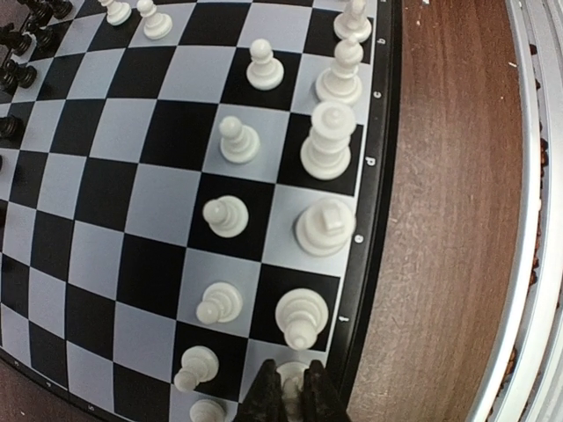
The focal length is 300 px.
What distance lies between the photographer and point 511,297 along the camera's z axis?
12.4 cm

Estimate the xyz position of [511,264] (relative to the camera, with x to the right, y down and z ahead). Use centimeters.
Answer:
(11.8, 2.4, 12.6)

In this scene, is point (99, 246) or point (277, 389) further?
point (99, 246)

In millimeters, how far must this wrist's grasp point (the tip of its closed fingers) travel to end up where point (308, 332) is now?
25

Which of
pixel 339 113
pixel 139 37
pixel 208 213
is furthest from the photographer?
pixel 139 37

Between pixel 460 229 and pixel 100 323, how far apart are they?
179mm

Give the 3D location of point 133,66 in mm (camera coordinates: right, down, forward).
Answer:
(-80, -79, 124)

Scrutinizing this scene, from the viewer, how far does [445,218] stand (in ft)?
0.42

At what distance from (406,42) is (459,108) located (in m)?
0.05

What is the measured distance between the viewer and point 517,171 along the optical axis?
5.10 inches

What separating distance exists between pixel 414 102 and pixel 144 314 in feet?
0.54

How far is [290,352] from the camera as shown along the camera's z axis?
0.11m

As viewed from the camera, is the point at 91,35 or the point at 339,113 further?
the point at 91,35

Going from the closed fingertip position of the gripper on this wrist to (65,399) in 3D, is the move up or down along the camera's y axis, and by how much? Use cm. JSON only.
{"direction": "down", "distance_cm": 4.8}

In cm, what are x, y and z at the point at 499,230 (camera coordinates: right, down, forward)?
(10.9, 0.6, 12.8)

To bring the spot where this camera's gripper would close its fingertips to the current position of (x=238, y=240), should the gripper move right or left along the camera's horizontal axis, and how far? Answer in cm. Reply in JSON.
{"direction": "left", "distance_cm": 2.1}

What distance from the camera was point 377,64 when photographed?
120 mm

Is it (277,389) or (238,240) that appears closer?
(277,389)

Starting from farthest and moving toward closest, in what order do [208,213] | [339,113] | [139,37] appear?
1. [139,37]
2. [208,213]
3. [339,113]

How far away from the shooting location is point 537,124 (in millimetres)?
130

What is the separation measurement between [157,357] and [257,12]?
6.72 inches

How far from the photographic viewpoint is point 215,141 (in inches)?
4.67

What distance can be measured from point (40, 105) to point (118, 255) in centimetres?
11.2

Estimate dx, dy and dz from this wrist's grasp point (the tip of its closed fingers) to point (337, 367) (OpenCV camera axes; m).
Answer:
(0.018, 0.008, 0.016)

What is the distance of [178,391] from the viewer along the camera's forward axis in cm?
11.1

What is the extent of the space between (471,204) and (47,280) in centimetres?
22.1

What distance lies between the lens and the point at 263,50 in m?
0.10
